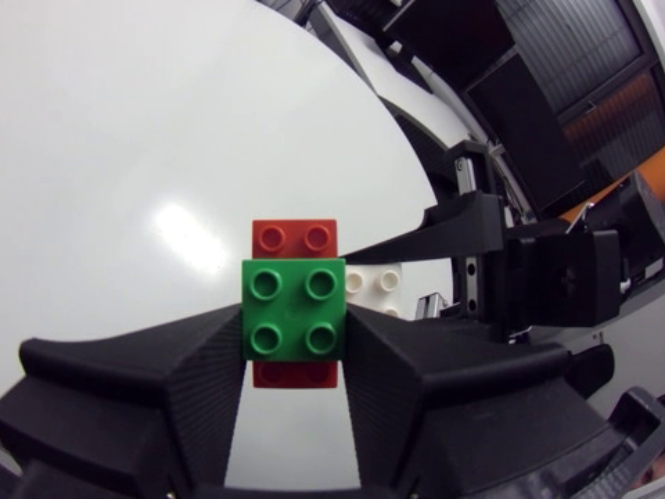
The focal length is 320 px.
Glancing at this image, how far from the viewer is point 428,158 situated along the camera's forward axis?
3.859ft

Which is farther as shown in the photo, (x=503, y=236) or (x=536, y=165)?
(x=536, y=165)

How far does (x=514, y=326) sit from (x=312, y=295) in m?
0.116

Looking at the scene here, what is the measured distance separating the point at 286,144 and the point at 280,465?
41.3cm

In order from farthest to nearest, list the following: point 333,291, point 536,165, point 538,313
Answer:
point 536,165 → point 538,313 → point 333,291

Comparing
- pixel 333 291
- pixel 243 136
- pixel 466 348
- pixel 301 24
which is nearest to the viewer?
pixel 466 348

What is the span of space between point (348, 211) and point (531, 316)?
0.360 meters

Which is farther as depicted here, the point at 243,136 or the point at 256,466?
the point at 243,136

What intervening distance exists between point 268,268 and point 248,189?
285mm

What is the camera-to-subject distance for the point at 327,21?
2.998 feet

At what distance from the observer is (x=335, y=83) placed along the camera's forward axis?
0.652 m

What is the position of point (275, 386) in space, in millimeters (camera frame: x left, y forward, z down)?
(20, 107, 51)

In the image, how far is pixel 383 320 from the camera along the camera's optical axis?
0.085m

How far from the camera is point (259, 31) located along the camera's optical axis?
540 millimetres

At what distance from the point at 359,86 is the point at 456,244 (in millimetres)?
729

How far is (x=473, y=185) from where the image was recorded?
0.524ft

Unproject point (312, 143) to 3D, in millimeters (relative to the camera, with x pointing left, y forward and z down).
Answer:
(30, 487, -170)

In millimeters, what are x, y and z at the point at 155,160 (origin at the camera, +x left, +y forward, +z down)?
(186, 287, -94)

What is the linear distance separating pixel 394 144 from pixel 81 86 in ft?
2.110

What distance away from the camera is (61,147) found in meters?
0.211

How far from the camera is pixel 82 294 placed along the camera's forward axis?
0.196m

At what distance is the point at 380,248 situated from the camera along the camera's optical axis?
13.5 centimetres

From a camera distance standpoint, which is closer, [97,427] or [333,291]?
[97,427]
